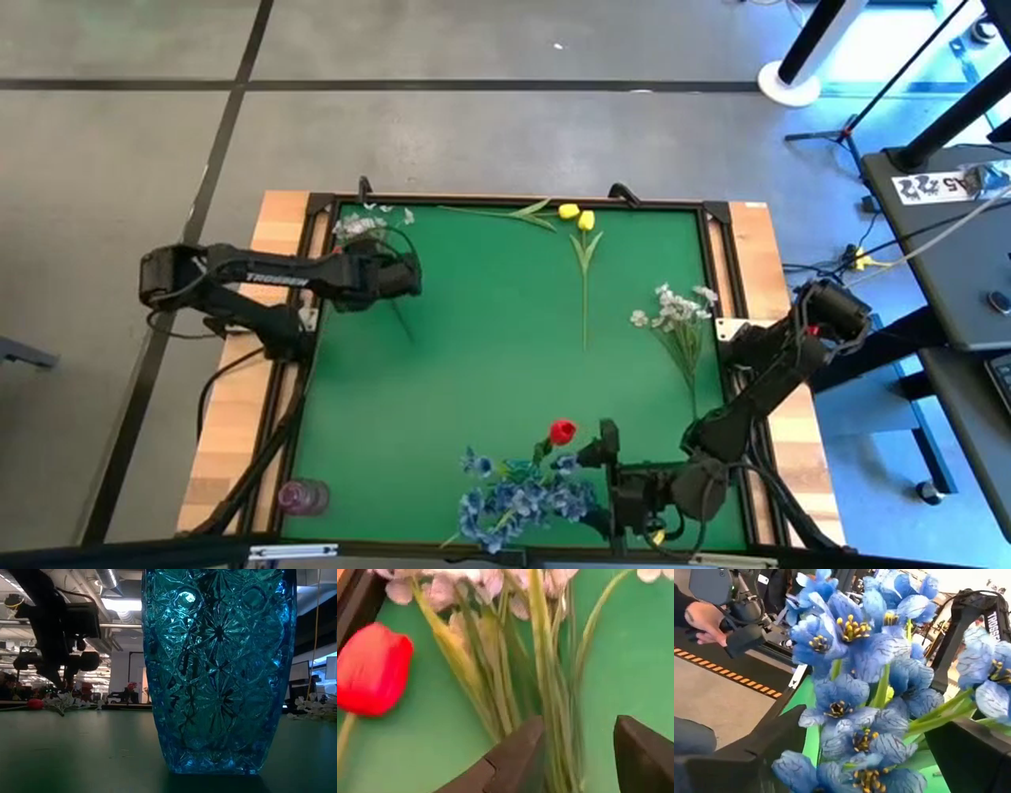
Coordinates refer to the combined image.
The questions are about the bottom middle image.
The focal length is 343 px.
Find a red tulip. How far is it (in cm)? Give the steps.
Location: (370, 668)
Endpoints: (356, 714), (386, 626)
Span in the image = √((386 - 356)² + (714 - 626)²) = 93 px
True span ≈ 4.9 cm
Depth = focal length × true span / span in the image = 343 × 4.9 / 93 = 18.1 cm
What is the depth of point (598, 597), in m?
0.221
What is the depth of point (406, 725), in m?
0.181
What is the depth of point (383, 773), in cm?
16.9
